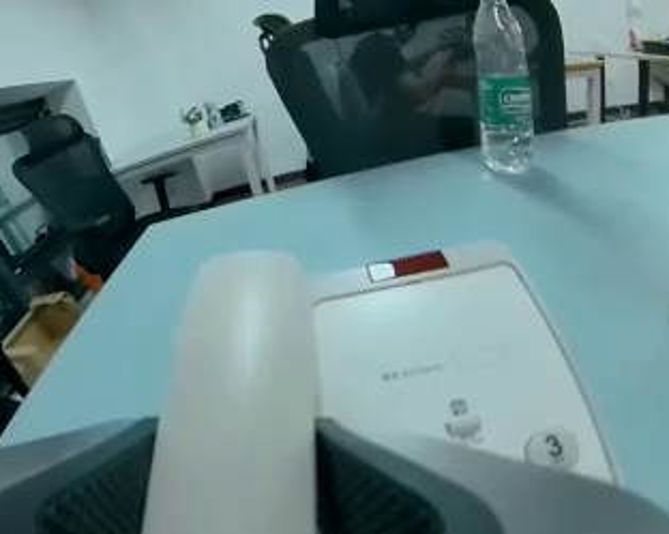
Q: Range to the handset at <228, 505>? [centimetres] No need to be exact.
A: about 7 cm
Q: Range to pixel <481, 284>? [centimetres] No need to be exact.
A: about 16 cm
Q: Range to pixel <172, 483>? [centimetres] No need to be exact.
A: about 7 cm
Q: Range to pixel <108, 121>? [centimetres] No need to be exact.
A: about 179 cm
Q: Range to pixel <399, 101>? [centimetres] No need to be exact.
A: about 49 cm
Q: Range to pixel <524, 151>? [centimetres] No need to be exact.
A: about 40 cm
